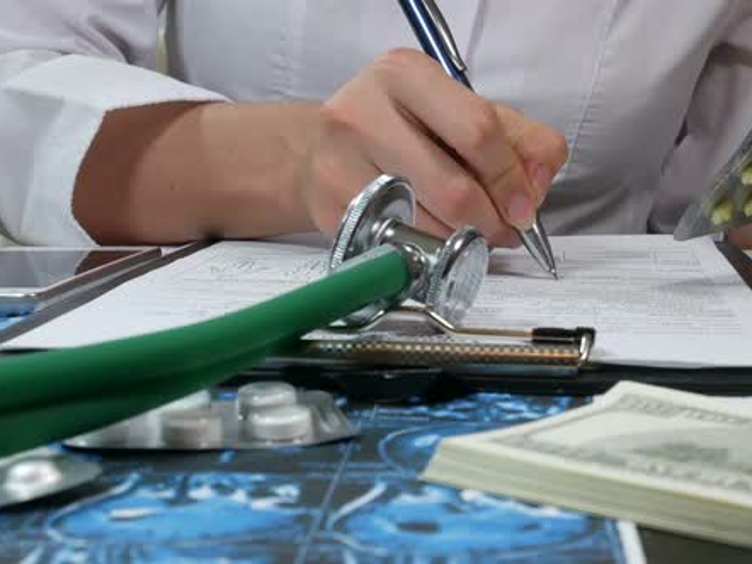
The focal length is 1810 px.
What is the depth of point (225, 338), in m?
0.369
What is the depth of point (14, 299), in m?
0.496
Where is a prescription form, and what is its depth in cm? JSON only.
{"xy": [587, 289], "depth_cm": 53.6}
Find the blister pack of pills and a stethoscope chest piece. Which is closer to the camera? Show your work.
Blister pack of pills: pixel (230, 423), depth ≈ 38.4 cm
Stethoscope chest piece: pixel (419, 248), depth ≈ 46.2 cm
Comparison: 38.4 < 46.2
Closer: blister pack of pills
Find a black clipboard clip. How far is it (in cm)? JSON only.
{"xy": [444, 345], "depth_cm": 42.3}
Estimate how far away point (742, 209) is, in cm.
55.1
